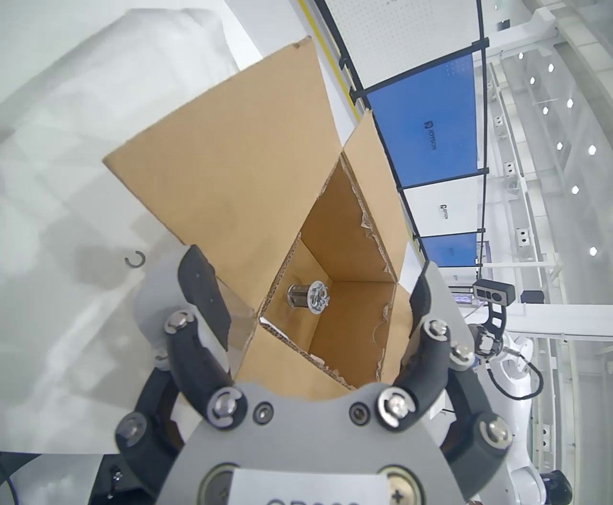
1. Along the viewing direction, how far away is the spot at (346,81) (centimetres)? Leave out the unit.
220.9
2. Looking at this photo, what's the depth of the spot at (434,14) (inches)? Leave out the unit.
61.3
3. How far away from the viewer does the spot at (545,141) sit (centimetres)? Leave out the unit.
421.4
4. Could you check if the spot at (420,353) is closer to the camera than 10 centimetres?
yes
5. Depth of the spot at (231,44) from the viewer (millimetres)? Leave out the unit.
344
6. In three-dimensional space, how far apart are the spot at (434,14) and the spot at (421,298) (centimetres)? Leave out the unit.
249.1
